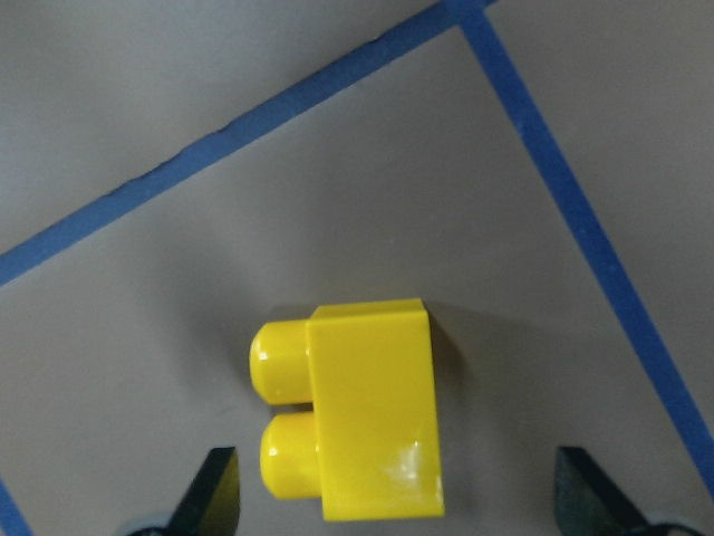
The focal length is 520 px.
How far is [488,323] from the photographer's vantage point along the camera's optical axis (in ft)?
0.607

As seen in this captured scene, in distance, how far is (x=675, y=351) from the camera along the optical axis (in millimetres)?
183

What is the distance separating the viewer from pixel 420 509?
160 millimetres

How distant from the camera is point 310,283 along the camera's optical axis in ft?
0.616

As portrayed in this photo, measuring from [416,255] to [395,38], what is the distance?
0.076 m

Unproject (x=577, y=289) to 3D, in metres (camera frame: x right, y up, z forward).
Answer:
(0.077, -0.007, 0.183)

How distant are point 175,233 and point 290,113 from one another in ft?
0.197

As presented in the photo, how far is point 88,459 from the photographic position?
19.5 centimetres

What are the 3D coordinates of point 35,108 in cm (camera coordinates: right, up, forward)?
(-11.8, 5.9, 18.7)

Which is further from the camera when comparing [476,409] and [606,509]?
[476,409]

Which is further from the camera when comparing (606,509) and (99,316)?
(99,316)

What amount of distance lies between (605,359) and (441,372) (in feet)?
0.191

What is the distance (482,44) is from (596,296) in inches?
3.80

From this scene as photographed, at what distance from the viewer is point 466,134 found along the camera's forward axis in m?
0.181

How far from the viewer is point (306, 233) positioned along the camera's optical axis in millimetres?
186

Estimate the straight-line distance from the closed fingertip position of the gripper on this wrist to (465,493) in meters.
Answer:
0.046

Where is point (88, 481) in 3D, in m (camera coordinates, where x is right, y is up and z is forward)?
(-0.103, -0.080, 0.196)

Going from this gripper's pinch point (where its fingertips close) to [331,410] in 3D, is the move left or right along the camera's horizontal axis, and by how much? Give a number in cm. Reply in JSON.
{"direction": "left", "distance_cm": 2.1}

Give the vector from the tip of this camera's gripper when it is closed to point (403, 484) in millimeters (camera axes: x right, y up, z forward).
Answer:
(1, -8, -1)

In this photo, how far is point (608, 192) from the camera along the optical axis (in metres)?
0.180

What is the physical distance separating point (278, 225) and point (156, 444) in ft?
0.310

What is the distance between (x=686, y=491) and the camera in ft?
0.610

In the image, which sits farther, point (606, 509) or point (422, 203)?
point (422, 203)

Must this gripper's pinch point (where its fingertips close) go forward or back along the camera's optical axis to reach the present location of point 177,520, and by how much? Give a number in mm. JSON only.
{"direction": "back", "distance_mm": 50}

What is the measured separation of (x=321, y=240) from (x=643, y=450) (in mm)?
138
